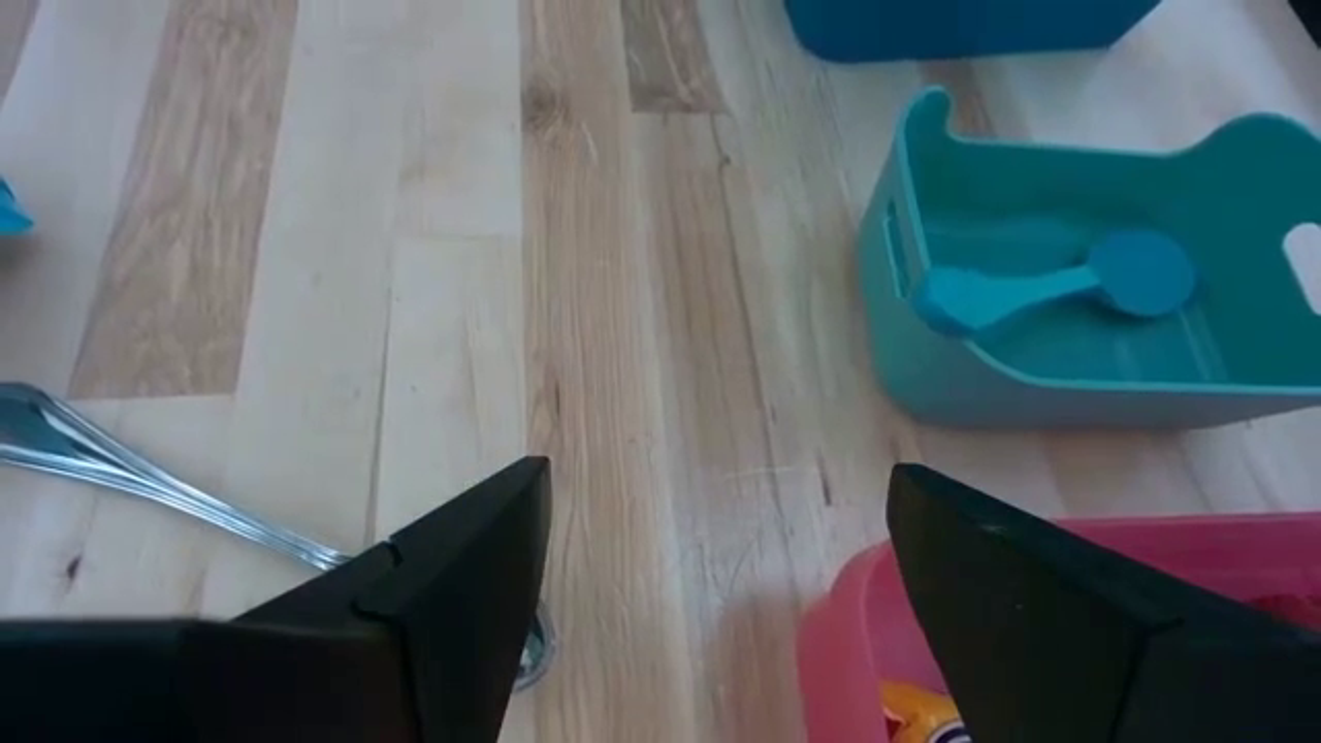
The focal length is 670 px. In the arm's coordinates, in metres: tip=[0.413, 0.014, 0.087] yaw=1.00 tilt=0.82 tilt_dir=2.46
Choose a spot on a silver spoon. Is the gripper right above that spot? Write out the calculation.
Silver spoon: at (52, 442)
Going straight down, the gripper lands at: (657, 580)
Gap right in the image ≈ -0.173 m
Gap up in the image ≈ 0.033 m
Image right, in the arm's axes = (cos(yaw), sin(yaw)) = (cos(1.00), sin(1.00)) = (0.540, 0.841)
Image up, in the arm's axes = (-sin(yaw), cos(yaw)) = (-0.841, 0.540)
Move = gap right * image right + gap up * image up = -0.173 * (0.540, 0.841) + 0.033 * (-0.841, 0.540) = (-0.121, -0.128) m
Target = tip + move = (0.413, 0.014) + (-0.121, -0.128) = (0.292, -0.114) m
Distance to move = sqrt((-0.121)^2 + (-0.128)^2) = 0.176 m
Lined up (within 0.02 m)? 0.176 >= 0.02, so no
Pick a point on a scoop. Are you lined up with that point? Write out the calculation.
Scoop: at (1136, 275)
Going straight down, the gripper lands at: (657, 580)
Gap right in the image ≈ 0.178 m
Gap up in the image ≈ 0.111 m
Image right, in the arm's axes = (cos(yaw), sin(yaw)) = (cos(1.00), sin(1.00)) = (0.540, 0.841)
Image up, in the arm's axes = (-sin(yaw), cos(yaw)) = (-0.841, 0.540)
Move = gap right * image right + gap up * image up = 0.178 * (0.540, 0.841) + 0.111 * (-0.841, 0.540) = (0.003, 0.210) m
Target = tip + move = (0.413, 0.014) + (0.003, 0.210) = (0.416, 0.224) m
Distance to move = sqrt(0.003^2 + 0.210^2) = 0.210 m
Lined up (within 0.02 m)? 0.210 >= 0.02, so no
